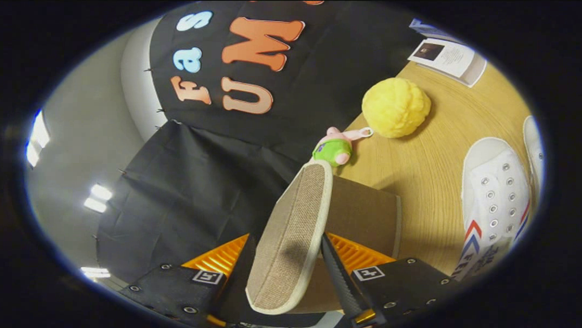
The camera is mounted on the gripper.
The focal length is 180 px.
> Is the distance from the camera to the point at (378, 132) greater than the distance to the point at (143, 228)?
no
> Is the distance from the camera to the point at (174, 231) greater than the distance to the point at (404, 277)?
yes
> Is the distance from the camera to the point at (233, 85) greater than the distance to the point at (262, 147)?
no
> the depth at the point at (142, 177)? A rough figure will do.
Around 78cm.
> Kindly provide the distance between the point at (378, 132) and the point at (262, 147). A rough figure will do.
89cm or so.
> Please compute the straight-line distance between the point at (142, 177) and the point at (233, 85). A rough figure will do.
I get 79cm.
